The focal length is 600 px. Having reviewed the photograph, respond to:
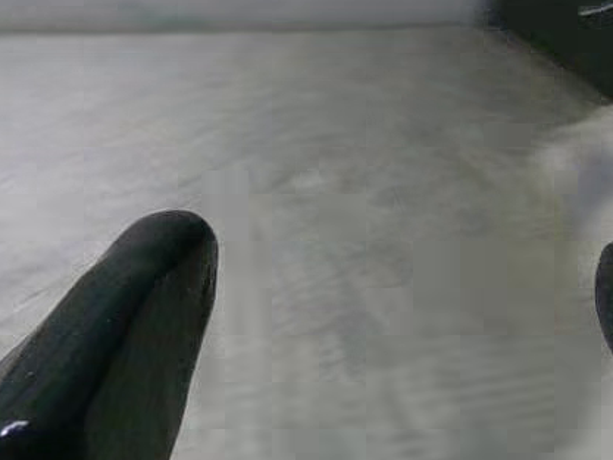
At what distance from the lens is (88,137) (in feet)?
2.93

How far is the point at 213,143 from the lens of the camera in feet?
2.90

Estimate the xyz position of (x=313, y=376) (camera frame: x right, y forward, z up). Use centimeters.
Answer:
(0.8, 53.5, -13.0)

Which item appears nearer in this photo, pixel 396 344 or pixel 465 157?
pixel 396 344

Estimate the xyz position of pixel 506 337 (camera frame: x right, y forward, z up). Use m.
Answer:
(0.197, 0.574, -0.106)

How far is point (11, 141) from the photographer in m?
0.88

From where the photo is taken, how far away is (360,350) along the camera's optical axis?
56.1 cm

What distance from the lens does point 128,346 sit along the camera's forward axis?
2.77 inches

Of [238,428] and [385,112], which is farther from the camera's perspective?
[385,112]

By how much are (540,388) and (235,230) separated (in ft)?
1.23

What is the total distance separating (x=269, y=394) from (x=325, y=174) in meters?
0.37

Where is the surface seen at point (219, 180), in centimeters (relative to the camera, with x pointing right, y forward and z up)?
(-11.1, 80.2, 6.5)

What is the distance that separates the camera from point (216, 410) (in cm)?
50.7

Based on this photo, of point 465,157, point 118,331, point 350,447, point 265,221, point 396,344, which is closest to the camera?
point 118,331

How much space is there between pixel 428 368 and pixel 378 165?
0.37 meters

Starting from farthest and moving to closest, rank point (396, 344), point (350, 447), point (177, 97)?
point (177, 97) → point (396, 344) → point (350, 447)

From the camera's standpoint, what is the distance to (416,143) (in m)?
0.89

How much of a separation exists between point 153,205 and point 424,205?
33.7cm

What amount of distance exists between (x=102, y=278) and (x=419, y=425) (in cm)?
45.8

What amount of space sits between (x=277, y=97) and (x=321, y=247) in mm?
410

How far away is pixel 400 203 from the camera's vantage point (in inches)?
30.01

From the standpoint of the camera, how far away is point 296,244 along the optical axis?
2.264 feet

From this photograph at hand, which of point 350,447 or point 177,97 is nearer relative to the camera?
point 350,447
